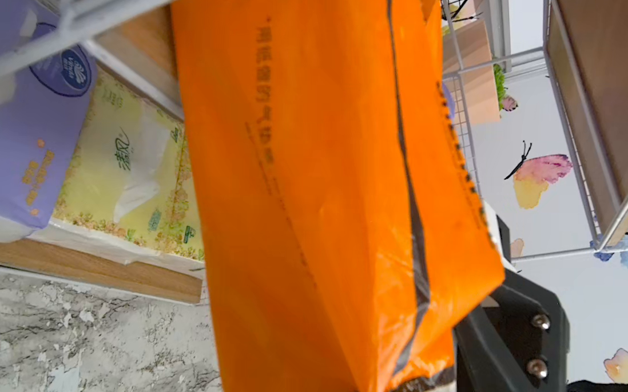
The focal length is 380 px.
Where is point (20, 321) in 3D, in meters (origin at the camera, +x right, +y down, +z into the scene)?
(-0.206, 0.084, 0.304)

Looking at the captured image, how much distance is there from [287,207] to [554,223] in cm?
72.0

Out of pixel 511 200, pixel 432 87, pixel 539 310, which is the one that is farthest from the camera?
pixel 511 200

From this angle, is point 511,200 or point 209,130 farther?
point 511,200

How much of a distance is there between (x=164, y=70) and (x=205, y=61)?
0.019 m

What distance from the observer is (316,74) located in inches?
3.50

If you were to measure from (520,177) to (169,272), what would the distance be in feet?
2.074

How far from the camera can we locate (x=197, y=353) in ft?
1.449

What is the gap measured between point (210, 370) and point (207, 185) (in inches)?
15.92

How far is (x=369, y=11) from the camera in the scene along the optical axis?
0.284ft

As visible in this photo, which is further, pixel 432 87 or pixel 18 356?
pixel 18 356

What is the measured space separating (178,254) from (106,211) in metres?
0.074

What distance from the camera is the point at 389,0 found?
9.0cm

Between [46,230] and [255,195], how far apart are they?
0.811 ft

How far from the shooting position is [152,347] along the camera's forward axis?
394 mm

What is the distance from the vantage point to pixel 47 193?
26.4 centimetres

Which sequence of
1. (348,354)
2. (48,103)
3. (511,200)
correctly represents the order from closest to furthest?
(348,354) → (48,103) → (511,200)

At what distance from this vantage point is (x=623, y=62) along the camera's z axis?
0.182 metres

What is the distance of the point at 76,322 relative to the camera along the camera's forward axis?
338 mm

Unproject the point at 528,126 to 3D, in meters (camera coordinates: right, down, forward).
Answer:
(0.432, -0.131, 0.724)

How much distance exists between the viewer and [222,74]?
10.2cm

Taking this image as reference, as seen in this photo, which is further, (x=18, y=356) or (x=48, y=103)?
(x=18, y=356)

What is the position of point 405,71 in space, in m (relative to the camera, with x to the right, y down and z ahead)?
(0.023, -0.029, 0.093)
